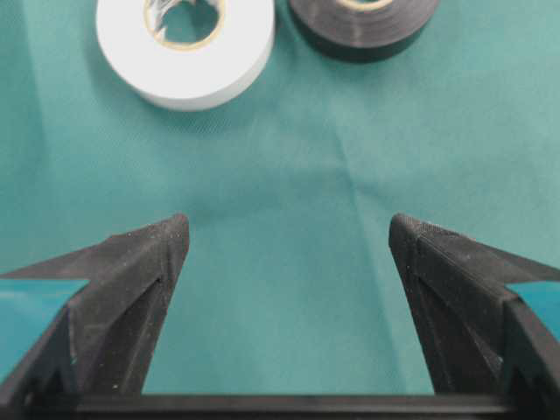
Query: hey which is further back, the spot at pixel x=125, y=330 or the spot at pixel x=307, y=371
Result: The spot at pixel x=307, y=371 is more distant.
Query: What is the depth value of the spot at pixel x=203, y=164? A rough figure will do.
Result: Approximately 25 centimetres.
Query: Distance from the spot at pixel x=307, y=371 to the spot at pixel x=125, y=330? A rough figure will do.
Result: Roughly 12 centimetres.
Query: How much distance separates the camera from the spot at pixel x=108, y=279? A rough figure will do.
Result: I'd estimate 11 centimetres.
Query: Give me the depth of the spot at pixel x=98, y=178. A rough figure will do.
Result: Roughly 25 centimetres from the viewpoint.
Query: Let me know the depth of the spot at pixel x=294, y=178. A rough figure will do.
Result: I'd say 25 centimetres.
